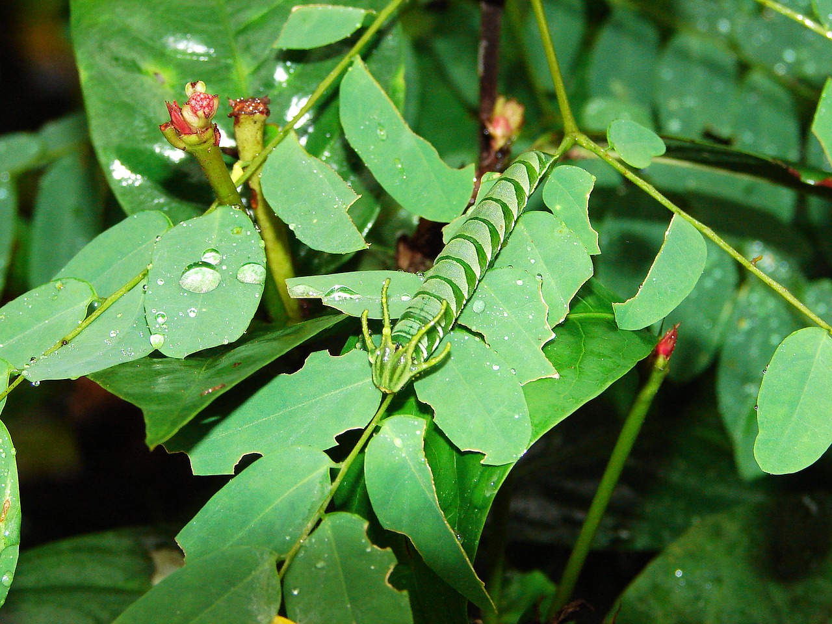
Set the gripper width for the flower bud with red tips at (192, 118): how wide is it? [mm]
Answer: roughly 9 millimeters
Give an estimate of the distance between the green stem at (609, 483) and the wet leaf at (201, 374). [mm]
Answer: I'd say 75 millimeters.
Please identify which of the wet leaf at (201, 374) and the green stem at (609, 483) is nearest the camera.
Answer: The wet leaf is in front.
